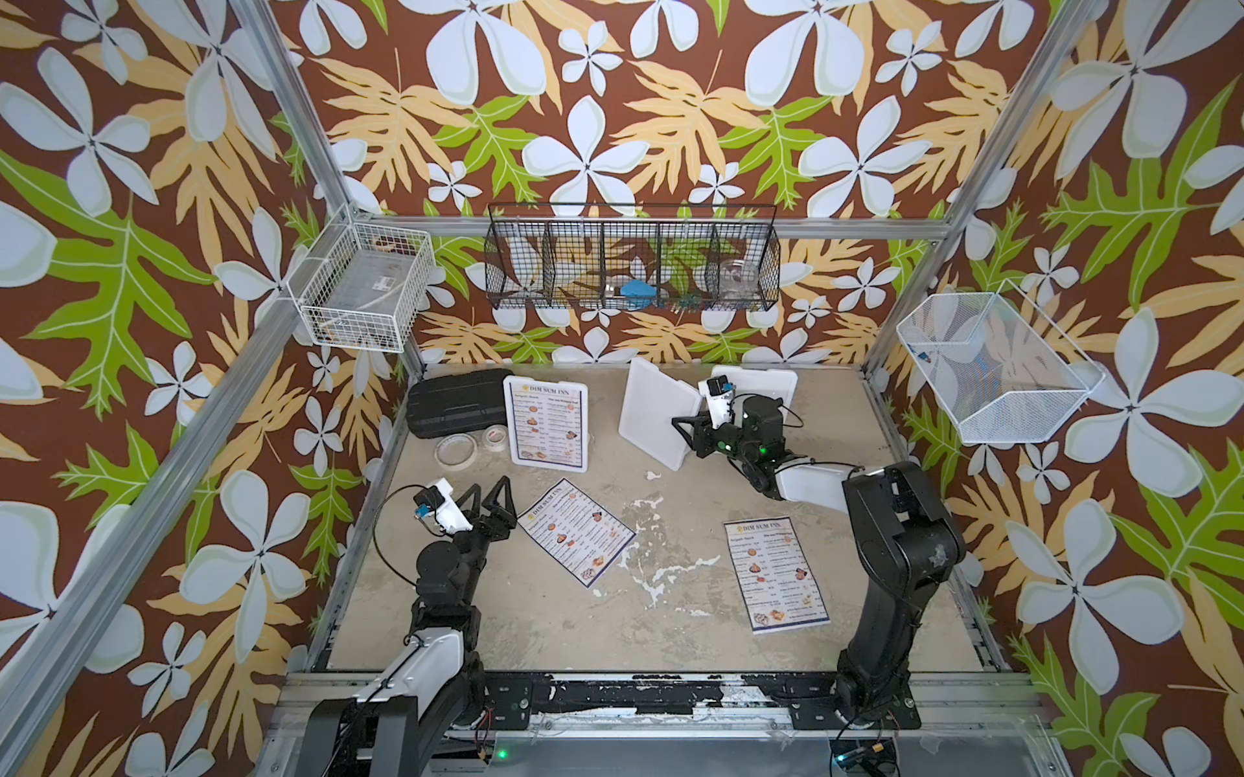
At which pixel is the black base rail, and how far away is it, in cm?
(504, 701), 75.5 cm
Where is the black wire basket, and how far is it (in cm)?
(550, 255), 98.5 cm
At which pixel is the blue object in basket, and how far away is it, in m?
(638, 293), 0.958 m
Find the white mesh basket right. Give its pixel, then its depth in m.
(998, 370), 0.841 m
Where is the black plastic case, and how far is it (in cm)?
(439, 405), 106.8 cm
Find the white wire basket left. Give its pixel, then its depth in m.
(361, 285), 0.863 m
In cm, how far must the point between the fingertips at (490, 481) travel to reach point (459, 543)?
12.8
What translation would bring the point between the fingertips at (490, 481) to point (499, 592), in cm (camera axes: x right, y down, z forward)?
-0.2, 21.7, 6.5
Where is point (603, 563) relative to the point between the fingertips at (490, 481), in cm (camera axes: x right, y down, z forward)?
19.3, 16.8, 8.2
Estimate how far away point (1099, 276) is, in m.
0.663
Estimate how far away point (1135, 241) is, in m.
0.614
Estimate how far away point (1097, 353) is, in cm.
66.1
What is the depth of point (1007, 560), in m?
0.821
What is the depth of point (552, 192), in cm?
91.4
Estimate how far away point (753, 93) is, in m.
0.782
